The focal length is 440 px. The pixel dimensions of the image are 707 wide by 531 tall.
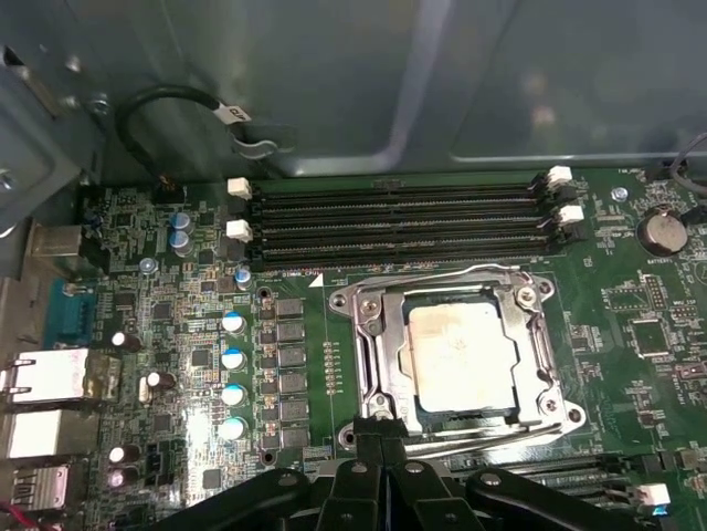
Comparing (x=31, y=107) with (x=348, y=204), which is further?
(x=348, y=204)

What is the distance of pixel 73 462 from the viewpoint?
155mm

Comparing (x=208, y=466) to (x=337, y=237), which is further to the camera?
(x=337, y=237)

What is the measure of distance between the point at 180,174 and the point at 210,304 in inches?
2.54

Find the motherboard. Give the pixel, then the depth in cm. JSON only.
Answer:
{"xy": [167, 321], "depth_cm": 18.6}

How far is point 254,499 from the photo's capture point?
10.0cm

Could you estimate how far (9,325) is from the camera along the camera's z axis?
0.494ft

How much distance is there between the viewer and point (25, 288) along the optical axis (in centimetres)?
16.0

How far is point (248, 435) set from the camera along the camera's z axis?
0.173 m

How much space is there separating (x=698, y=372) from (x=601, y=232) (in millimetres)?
75

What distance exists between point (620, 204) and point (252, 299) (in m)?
0.189

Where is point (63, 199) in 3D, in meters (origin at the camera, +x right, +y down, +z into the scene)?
(-0.126, -0.031, 0.188)

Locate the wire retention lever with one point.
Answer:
(455, 273)

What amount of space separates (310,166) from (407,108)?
0.057 m

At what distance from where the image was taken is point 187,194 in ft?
0.681

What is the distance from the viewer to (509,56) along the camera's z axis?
0.509ft

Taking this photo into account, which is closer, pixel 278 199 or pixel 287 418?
pixel 287 418

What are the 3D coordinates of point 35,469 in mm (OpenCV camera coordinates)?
(-110, 69, 149)

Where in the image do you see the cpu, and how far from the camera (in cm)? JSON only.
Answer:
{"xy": [458, 352], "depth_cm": 18.2}

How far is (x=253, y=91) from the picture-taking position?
0.164 metres
